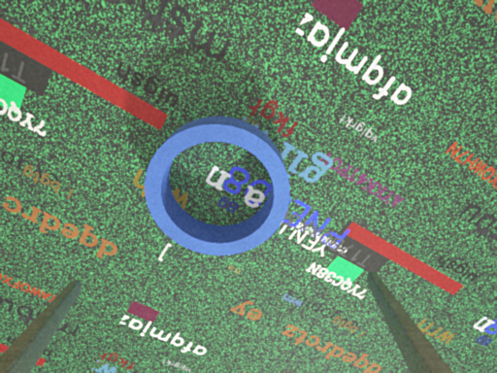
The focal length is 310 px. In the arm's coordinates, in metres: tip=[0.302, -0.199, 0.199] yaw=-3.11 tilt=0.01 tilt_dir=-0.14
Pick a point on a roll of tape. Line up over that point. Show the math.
Roll of tape: at (207, 232)
Where the gripper would land: (235, 167)
Error right in the image: about -0.024 m
Error up in the image: about -0.047 m
Image right, in the arm's axes = (cos(yaw), sin(yaw)) = (cos(-3.11), sin(-3.11)) = (-1.000, -0.032)
Image up, in the arm's axes = (-sin(yaw), cos(yaw)) = (0.032, -1.000)
Move = error right * image right + error up * image up = -0.024 * (-1.000, -0.032) + (-0.047) * (0.032, -1.000) = (0.022, 0.048) m
New position = tip + move = (0.302, -0.199) + (0.022, 0.048) = (0.324, -0.151) m
Distance to move = sqrt(0.022^2 + 0.048^2) = 0.053 m
Lined up already (within 0.02 m)? 0.053 >= 0.02, so no
